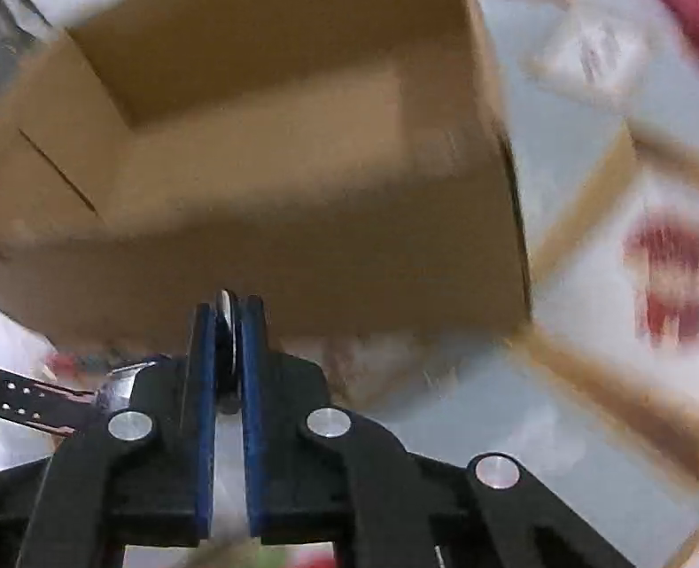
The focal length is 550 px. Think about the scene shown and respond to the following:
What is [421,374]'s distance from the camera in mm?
226

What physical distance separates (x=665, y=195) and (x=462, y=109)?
0.125 metres

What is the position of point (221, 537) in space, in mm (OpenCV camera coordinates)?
(-48, 110, 213)

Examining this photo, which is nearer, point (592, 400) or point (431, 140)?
point (592, 400)

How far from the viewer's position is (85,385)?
285mm

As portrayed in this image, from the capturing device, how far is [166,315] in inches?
9.34

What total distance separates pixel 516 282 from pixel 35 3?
6.918ft

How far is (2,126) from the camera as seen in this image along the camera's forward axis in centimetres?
29.2

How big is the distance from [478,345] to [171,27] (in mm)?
300

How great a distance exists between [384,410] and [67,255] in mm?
145

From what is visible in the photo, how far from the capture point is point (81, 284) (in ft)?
0.729

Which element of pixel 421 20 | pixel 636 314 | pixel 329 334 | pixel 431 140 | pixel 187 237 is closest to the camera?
pixel 187 237

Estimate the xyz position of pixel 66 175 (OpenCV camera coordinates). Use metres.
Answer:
(-0.198, -0.073, 0.342)

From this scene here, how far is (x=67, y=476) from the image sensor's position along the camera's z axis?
0.065m

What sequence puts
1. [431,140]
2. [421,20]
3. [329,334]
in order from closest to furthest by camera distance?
[329,334] < [431,140] < [421,20]

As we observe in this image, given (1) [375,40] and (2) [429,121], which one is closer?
(2) [429,121]

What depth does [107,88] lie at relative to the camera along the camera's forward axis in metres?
0.390

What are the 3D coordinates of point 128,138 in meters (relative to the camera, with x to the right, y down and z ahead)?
(-0.179, -0.118, 0.410)

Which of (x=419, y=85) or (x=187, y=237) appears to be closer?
(x=187, y=237)

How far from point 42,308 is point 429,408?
0.204m

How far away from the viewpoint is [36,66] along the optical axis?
0.320 metres

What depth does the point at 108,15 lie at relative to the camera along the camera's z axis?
335 millimetres

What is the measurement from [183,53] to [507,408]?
1.069 feet
